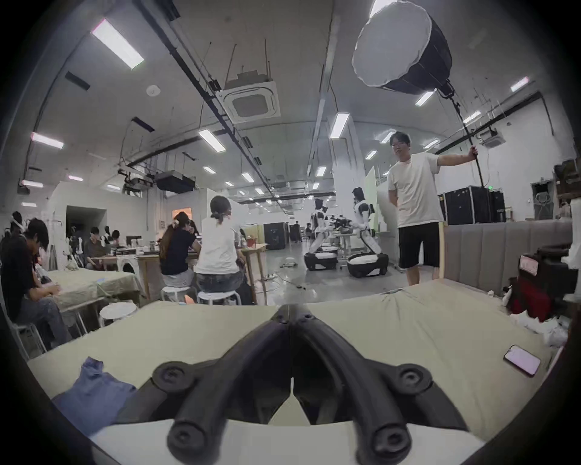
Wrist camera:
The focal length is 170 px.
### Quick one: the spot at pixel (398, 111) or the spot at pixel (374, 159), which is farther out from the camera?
spot at pixel (374, 159)

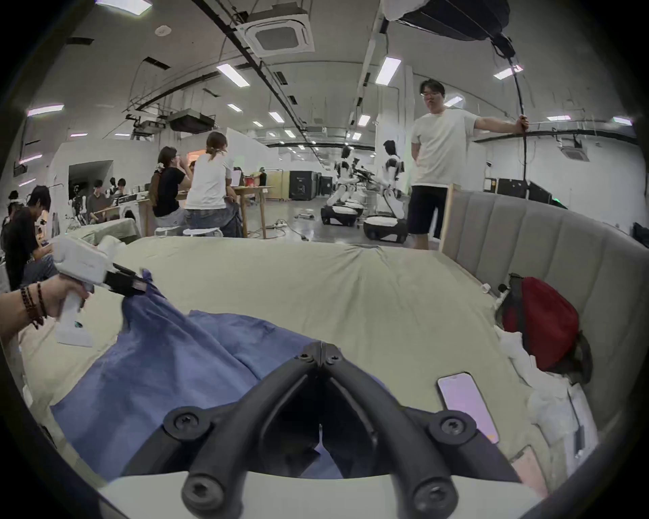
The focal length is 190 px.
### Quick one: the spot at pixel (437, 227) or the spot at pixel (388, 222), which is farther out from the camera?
spot at pixel (388, 222)

